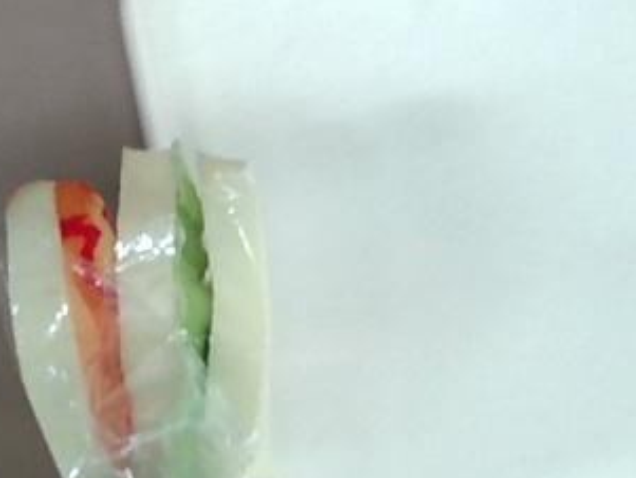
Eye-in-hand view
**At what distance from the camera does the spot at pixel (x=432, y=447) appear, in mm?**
300 mm

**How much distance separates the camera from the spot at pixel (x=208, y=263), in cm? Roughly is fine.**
17 cm

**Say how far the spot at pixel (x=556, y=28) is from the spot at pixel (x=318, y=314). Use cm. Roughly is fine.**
12 cm

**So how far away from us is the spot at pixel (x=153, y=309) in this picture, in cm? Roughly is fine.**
15 cm

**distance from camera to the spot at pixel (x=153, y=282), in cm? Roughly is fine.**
16 cm

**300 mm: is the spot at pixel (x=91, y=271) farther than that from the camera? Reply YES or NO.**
NO

